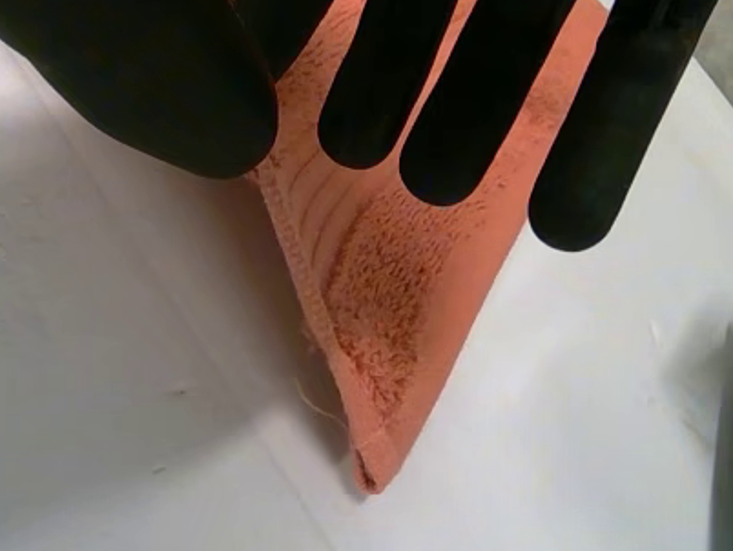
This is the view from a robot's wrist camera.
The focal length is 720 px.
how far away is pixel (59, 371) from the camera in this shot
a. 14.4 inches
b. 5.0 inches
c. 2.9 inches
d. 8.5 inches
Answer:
b
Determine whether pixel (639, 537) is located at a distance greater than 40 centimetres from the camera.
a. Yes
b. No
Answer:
b
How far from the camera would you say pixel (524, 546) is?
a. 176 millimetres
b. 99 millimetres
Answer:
a
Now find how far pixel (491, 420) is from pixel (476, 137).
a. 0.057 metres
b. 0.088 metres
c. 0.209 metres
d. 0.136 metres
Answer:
b
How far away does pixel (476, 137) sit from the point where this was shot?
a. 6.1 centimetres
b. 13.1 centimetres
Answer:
b
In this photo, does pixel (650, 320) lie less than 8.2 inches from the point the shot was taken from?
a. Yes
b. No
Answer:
b
